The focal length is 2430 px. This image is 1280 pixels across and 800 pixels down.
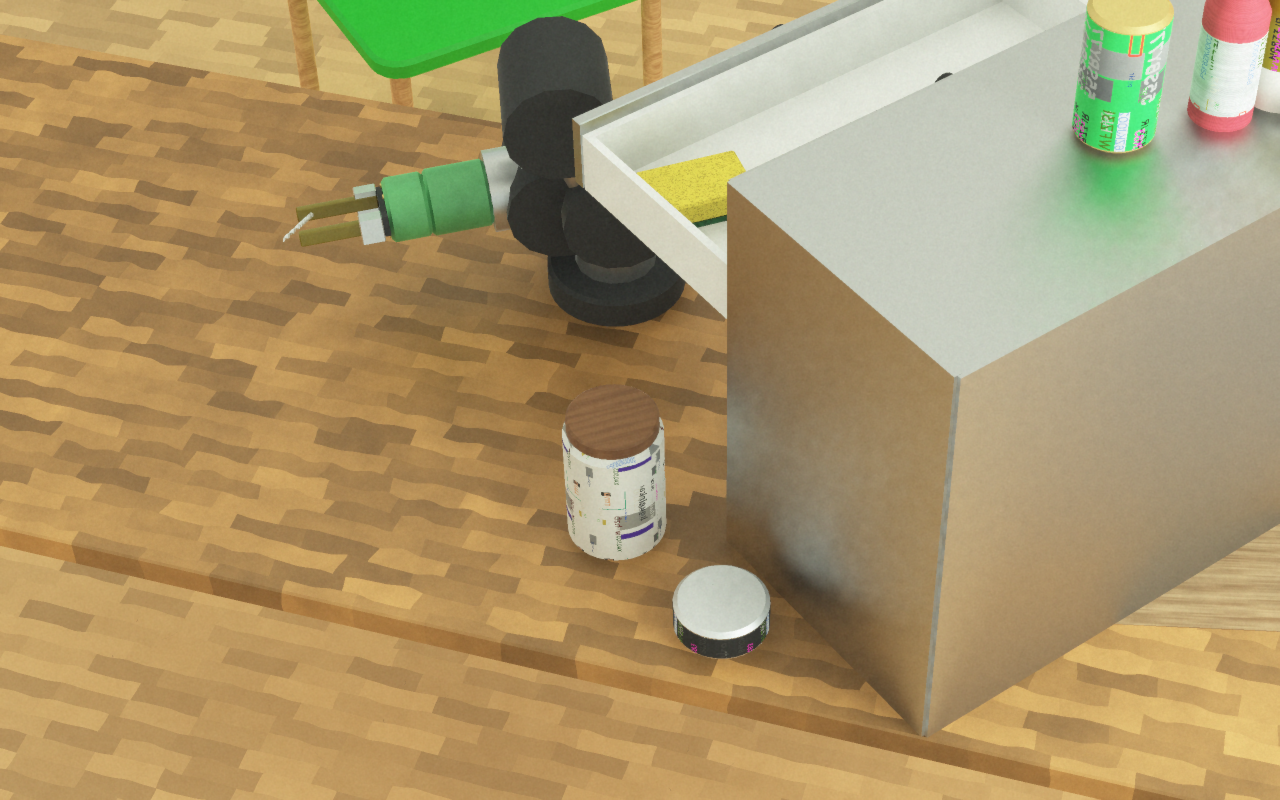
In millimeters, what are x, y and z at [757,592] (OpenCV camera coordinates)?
(102, 167, 2116)

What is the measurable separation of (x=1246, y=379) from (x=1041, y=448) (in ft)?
0.78

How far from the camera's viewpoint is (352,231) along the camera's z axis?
2343mm

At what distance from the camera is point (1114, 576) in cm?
207.3

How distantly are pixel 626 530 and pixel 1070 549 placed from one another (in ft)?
1.31

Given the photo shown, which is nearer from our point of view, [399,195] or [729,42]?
[399,195]

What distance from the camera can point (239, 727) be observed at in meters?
2.99

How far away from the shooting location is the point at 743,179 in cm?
191.6

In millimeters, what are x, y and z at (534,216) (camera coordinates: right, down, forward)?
(-102, -178, 2356)

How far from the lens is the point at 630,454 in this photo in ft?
6.89

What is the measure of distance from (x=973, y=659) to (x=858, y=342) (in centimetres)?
32.5

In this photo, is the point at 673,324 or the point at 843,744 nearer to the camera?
the point at 673,324

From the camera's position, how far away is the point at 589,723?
2983 millimetres

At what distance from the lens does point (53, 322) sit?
2441 mm

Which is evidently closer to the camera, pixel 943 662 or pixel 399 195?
pixel 943 662

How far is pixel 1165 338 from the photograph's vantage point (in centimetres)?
188.9

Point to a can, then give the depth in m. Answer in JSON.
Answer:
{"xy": [1121, 73], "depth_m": 1.869}

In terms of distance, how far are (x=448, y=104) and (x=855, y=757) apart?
55.91 inches
